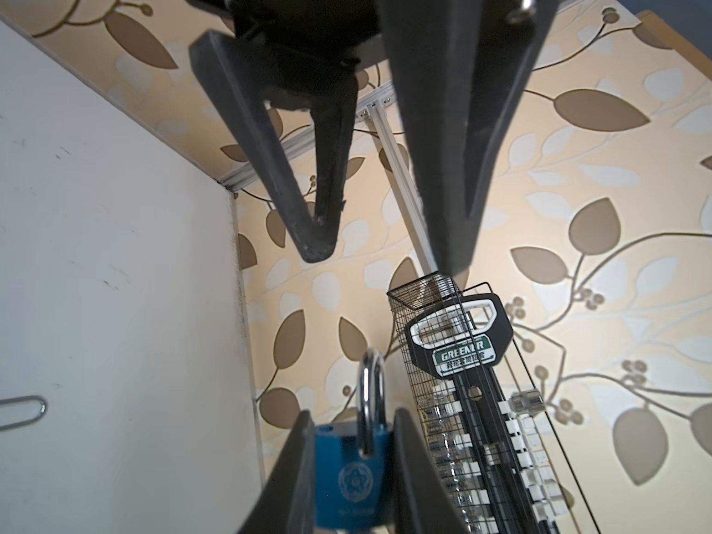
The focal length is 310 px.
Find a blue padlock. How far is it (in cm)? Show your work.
Position in the image: (354, 445)
Endpoints: (315, 440), (391, 440)
Span in the image = 391 - 315 = 76 px
Real span ≈ 2.0 cm
Distance from the camera = focal length · real span / span in the image = 310 · 2.0 / 76 = 8.2 cm
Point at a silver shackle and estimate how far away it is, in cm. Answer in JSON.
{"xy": [372, 403], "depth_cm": 8.4}
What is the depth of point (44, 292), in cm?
34.0
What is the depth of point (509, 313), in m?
0.517
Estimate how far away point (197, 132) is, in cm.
70.6
